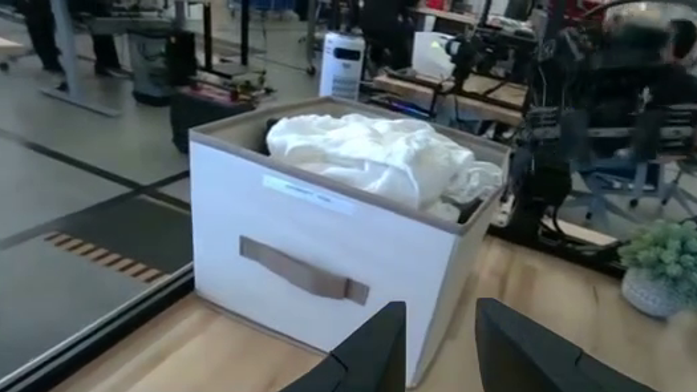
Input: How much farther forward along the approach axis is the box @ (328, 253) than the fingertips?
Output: 29.0 centimetres.
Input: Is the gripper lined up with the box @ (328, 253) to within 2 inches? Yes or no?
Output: no
